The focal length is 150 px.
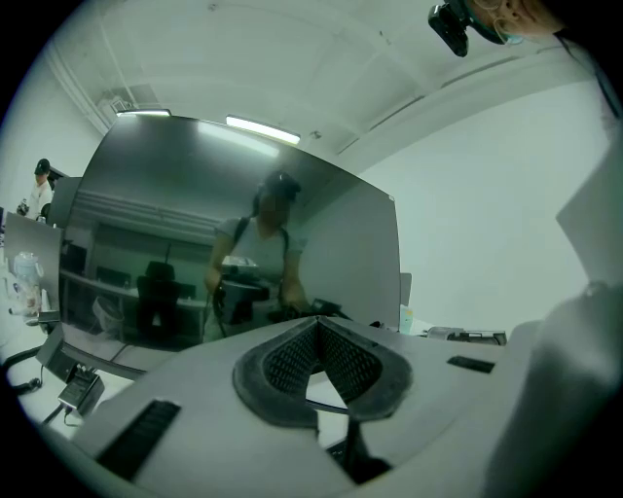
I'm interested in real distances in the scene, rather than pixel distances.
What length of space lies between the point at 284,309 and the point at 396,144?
2650mm

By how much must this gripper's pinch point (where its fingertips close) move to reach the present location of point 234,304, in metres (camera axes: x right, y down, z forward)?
(-0.102, 0.018, 0.044)

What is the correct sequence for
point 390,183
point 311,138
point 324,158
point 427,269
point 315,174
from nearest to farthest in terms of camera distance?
point 315,174 → point 427,269 → point 390,183 → point 311,138 → point 324,158

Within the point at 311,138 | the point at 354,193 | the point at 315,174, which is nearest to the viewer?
the point at 315,174

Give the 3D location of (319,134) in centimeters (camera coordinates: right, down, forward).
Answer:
(8.9, -169.3, 193.8)

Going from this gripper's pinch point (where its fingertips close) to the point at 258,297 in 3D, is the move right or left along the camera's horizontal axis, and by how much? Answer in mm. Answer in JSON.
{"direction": "left", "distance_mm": 77}

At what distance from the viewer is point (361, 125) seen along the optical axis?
7.622ft

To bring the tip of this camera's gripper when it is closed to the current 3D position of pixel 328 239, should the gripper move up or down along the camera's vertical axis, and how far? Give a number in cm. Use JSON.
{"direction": "up", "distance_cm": 6.2}

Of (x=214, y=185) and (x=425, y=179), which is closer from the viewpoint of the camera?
(x=214, y=185)

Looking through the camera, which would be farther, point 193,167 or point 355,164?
point 355,164

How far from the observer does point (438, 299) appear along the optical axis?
101.5 cm

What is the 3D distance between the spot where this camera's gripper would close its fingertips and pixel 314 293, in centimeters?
9.9

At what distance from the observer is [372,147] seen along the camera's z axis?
2308 millimetres

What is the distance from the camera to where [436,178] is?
1.145 meters

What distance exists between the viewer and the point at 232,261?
0.524 ft

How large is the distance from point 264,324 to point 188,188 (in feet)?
0.635

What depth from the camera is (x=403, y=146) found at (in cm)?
169.1

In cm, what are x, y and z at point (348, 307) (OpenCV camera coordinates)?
(5.7, 10.6, 23.3)

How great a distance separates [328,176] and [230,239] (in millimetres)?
194

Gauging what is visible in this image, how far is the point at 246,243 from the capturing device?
170 mm

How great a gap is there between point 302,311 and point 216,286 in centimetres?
11.6

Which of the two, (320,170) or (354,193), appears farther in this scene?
(354,193)

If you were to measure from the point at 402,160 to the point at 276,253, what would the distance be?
2.081 m

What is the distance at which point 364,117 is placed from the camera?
84.62 inches

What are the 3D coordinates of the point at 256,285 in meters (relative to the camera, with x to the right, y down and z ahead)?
(-0.071, 0.050, 0.170)

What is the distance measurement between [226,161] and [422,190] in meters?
1.753

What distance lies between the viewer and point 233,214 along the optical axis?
0.165m
